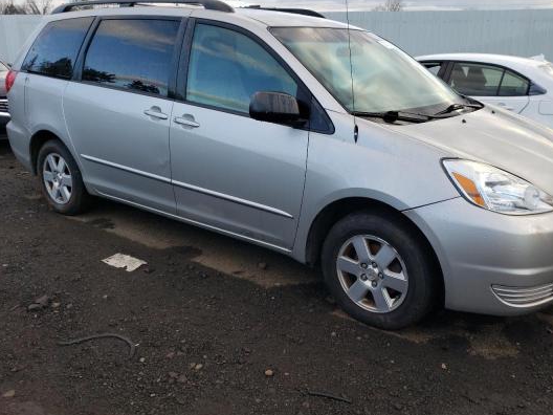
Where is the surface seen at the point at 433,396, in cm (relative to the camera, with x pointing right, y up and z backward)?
(78, -94, -269)

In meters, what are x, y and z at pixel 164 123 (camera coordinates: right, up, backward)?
(-0.81, 0.61, -3.96)

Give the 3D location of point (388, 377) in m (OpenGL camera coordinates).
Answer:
(0.58, -0.89, -2.84)

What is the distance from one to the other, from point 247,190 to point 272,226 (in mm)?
294

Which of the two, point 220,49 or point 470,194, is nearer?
point 470,194

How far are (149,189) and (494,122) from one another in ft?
8.53

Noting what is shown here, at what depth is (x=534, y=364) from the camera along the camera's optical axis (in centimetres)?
293

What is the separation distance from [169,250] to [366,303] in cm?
184

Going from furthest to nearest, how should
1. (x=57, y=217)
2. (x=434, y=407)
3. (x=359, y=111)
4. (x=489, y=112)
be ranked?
1. (x=57, y=217)
2. (x=489, y=112)
3. (x=359, y=111)
4. (x=434, y=407)

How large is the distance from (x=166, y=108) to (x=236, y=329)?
1698mm

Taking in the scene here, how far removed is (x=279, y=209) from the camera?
3490 mm

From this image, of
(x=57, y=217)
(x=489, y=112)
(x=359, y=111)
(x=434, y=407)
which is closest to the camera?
(x=434, y=407)

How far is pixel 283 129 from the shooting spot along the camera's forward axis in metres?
3.40

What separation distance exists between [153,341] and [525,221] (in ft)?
7.05

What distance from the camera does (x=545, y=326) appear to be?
10.7 feet

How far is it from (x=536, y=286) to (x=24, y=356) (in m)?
2.79

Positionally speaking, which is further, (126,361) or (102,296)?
(102,296)

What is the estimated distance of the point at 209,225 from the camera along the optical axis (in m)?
3.99

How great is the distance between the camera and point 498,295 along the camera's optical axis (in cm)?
282

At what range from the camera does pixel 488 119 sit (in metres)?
3.65

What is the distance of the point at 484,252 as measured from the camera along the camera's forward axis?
2.74 metres

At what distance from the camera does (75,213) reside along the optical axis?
5177mm

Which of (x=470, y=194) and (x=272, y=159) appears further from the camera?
(x=272, y=159)
